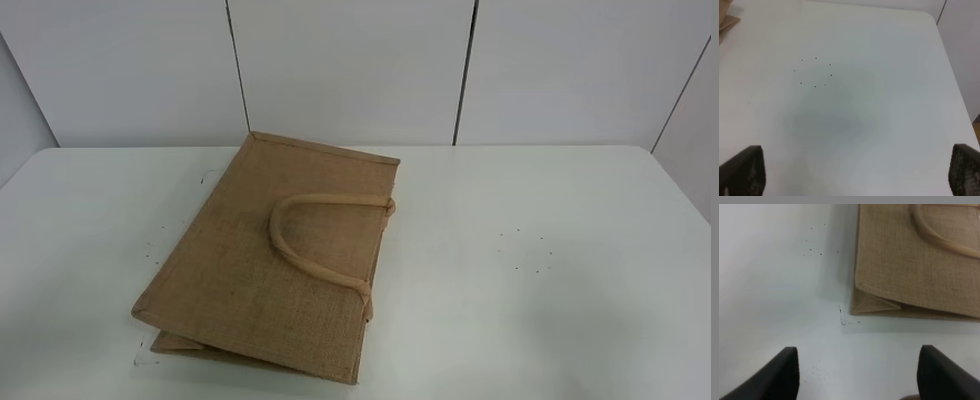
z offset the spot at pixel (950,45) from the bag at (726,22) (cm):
22.0
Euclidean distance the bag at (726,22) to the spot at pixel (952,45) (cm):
64.7
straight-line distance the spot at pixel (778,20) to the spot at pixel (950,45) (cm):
52.9
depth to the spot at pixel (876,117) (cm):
45.6
